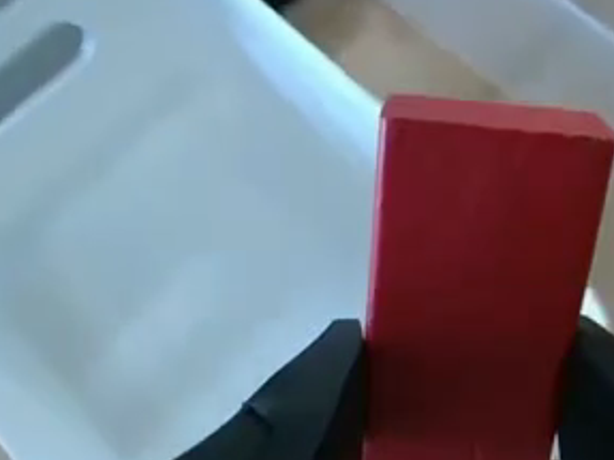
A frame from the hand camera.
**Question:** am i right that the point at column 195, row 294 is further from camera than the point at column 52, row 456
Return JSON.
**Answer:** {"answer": true}

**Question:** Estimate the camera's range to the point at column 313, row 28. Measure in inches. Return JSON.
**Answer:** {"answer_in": 11.5}

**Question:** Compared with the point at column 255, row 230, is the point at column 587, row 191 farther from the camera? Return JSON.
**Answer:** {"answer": false}

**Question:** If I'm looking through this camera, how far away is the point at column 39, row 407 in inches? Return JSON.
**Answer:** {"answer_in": 9.3}

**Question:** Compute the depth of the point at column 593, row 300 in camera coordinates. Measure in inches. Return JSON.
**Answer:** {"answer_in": 9.0}

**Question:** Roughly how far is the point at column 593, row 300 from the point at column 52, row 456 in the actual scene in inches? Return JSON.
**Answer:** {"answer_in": 7.1}

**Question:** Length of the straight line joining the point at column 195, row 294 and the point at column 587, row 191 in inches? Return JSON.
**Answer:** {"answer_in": 7.6}

